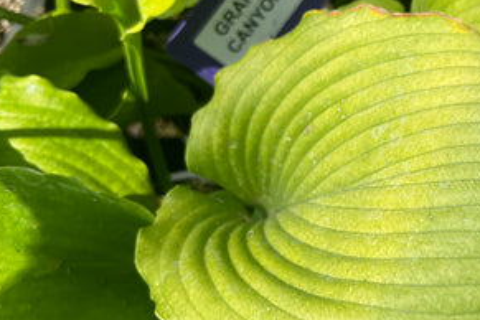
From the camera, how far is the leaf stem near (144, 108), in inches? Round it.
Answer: ~24 in
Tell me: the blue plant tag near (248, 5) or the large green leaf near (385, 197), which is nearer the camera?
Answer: the large green leaf
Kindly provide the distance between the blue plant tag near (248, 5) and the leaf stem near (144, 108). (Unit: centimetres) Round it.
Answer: ~8 cm
